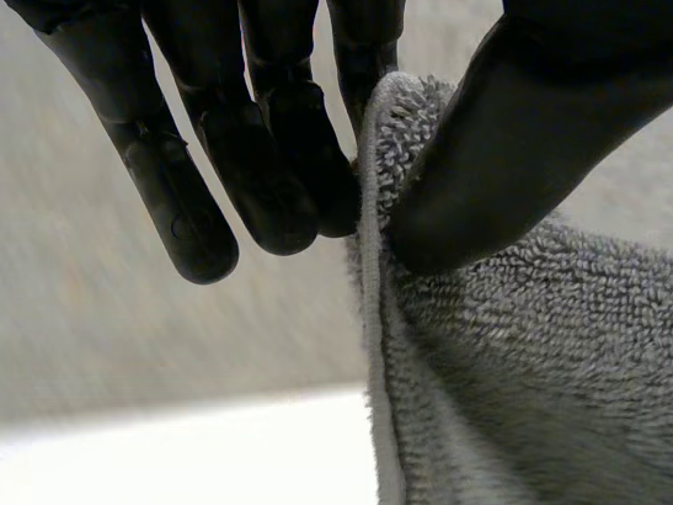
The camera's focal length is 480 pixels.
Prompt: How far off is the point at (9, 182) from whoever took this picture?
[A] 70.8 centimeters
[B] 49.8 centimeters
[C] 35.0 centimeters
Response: B

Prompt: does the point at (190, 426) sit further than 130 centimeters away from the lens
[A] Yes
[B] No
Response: B

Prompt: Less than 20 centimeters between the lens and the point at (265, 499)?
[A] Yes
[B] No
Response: B

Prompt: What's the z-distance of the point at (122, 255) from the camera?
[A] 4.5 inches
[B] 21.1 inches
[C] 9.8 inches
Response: B

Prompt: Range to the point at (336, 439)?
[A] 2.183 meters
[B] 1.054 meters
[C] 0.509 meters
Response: C

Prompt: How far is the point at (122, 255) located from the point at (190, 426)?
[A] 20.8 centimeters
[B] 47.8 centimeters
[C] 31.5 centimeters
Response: A

